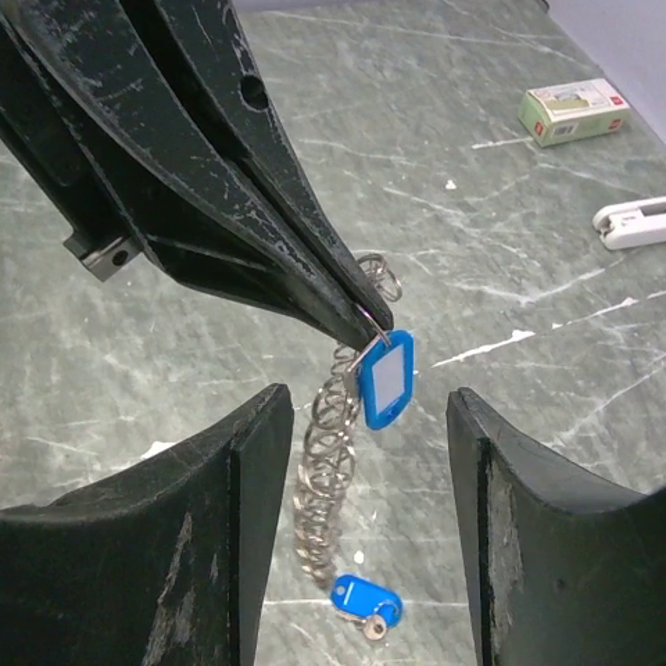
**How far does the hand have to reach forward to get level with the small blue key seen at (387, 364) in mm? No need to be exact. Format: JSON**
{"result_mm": 22}

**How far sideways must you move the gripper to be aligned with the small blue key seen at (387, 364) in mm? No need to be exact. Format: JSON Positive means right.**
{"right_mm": 2}

